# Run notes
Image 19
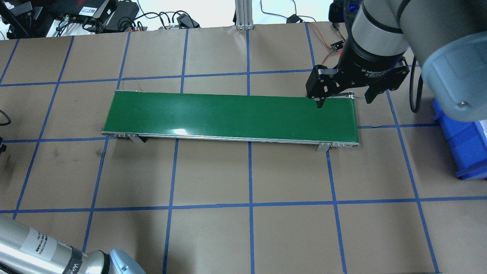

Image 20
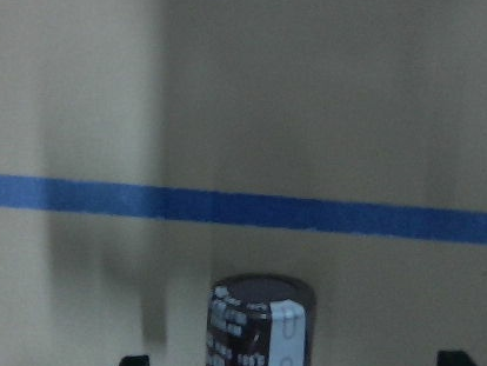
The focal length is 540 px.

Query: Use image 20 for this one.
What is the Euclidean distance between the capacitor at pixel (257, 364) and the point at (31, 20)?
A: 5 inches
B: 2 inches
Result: A: 5 inches
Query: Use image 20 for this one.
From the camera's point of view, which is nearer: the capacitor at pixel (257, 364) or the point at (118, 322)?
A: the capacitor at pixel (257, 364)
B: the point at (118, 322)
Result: A: the capacitor at pixel (257, 364)
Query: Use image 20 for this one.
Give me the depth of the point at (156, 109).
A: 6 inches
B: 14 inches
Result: A: 6 inches
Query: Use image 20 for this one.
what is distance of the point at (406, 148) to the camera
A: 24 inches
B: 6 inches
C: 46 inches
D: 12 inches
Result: B: 6 inches
